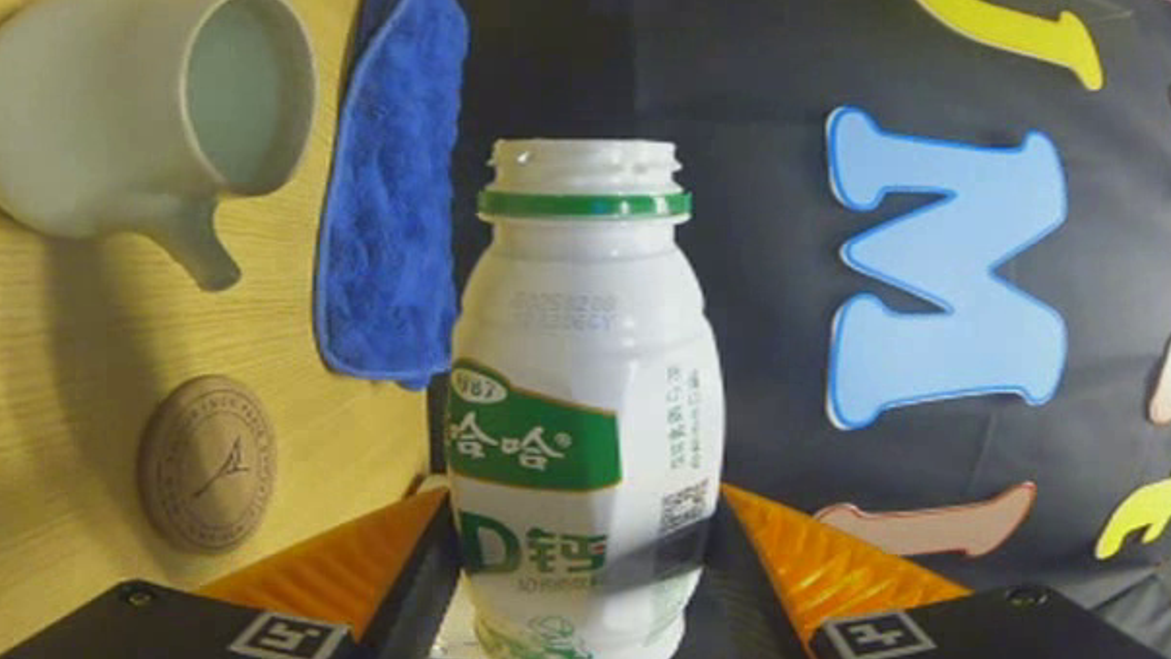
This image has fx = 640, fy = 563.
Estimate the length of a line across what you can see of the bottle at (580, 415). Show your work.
Physical size ≈ 5.4 cm
Edges: (443, 415), (724, 415)
Apparent size = 724 - 443 = 281 px
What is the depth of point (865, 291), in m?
0.52
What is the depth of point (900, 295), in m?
0.51
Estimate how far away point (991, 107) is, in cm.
52.3
